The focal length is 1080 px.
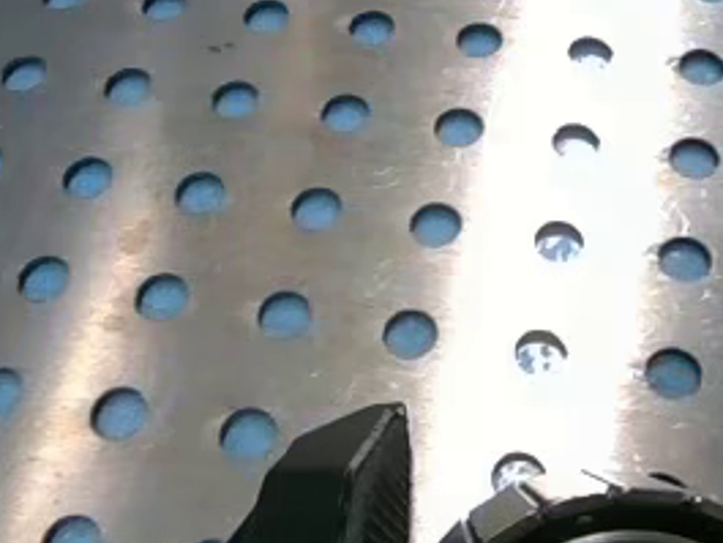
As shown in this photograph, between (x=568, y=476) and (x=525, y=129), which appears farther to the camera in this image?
(x=525, y=129)

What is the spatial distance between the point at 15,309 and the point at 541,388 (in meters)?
0.066

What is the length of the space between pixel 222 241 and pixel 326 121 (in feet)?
0.072

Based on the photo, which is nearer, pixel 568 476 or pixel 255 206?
pixel 568 476

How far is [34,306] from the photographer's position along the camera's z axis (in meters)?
0.135

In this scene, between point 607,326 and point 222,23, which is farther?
point 222,23

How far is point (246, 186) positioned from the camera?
5.54 inches

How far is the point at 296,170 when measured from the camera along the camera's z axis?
0.463ft

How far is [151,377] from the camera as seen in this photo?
0.421ft

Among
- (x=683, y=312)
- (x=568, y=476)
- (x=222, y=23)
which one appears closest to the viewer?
(x=568, y=476)

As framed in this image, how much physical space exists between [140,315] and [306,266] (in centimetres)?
2.1

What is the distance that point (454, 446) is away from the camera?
109mm

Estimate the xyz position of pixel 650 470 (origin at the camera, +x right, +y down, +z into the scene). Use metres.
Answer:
(0.029, 0.020, 0.106)

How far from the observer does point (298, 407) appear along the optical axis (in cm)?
12.5

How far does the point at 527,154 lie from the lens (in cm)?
13.8

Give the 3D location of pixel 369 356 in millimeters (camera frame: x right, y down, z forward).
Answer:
(1, 10, 127)

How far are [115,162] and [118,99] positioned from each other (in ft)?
0.036

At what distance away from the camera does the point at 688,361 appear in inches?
4.32

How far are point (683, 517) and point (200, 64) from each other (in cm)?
9.7

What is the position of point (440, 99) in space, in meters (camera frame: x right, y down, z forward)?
(0.011, -0.023, 0.145)

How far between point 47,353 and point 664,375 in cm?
7.2

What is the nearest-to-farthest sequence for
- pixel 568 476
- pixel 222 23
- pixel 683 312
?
pixel 568 476, pixel 683 312, pixel 222 23

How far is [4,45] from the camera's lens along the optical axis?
0.158 m
